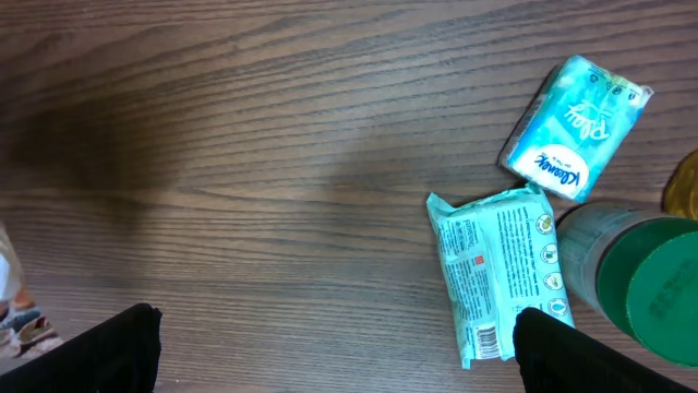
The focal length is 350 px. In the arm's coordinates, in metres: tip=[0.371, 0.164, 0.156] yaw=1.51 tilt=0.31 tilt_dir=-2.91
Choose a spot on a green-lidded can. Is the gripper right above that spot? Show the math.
Green-lidded can: at (628, 249)
Spot straight below the gripper: (367, 214)
Error right in the picture ≈ 0.129 m
Error up in the picture ≈ 0.000 m
Picture right, in the arm's axes = (cos(yaw), sin(yaw)) = (cos(1.51), sin(1.51)) = (0.061, 0.998)
Picture up, in the arm's axes = (-sin(yaw), cos(yaw)) = (-0.998, 0.061)
Move = error right × picture right + error up × picture up = 0.129 × (0.061, 0.998) + 0.000 × (-0.998, 0.061) = (0.008, 0.129) m
Target = tip + move = (0.371, 0.164) + (0.008, 0.129) = (0.379, 0.293) m
Length of the move = √(0.008² + 0.129²) = 0.129 m
Lined up (within 0.02 m)? 0.129 ≥ 0.02, so no
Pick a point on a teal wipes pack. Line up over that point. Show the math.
Teal wipes pack: at (585, 110)
Spot straight below the gripper: (367, 214)
Error right in the picture ≈ 0.127 m
Error up in the picture ≈ 0.070 m
Picture right, in the arm's axes = (cos(yaw), sin(yaw)) = (cos(1.51), sin(1.51)) = (0.061, 0.998)
Picture up, in the arm's axes = (-sin(yaw), cos(yaw)) = (-0.998, 0.061)
Move = error right × picture right + error up × picture up = 0.127 × (0.061, 0.998) + 0.070 × (-0.998, 0.061) = (-0.062, 0.131) m
Target = tip + move = (0.371, 0.164) + (-0.062, 0.131) = (0.309, 0.295) m
Length of the move = √((-0.062)² + 0.131²) = 0.145 m
Lined up already (within 0.02 m)? 0.145 ≥ 0.02, so no
